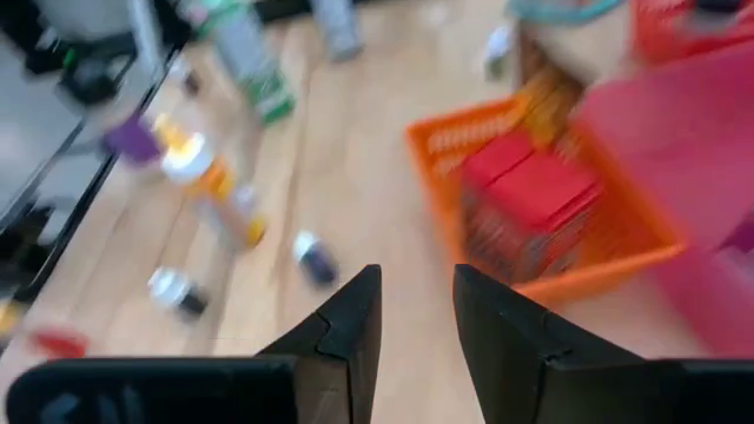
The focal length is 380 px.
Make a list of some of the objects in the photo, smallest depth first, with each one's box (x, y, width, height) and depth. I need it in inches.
red box: [462, 134, 139, 149], 7.4 in
red plastic object: [490, 154, 108, 78], 7.5 in
orange plastic basket: [406, 99, 277, 206], 8.6 in
orange and white bottle: [153, 115, 113, 134], 9.9 in
small dark bottle: [148, 267, 61, 51], 10.3 in
red plastic object: [28, 329, 60, 30], 10.5 in
small dark bottle: [293, 231, 44, 55], 11.0 in
red plastic object: [574, 44, 180, 313], 11.8 in
red plastic object: [630, 0, 124, 64], 12.4 in
purple object: [105, 112, 56, 54], 14.4 in
small white bottle: [484, 26, 27, 54], 14.6 in
small dark bottle: [170, 55, 30, 42], 19.0 in

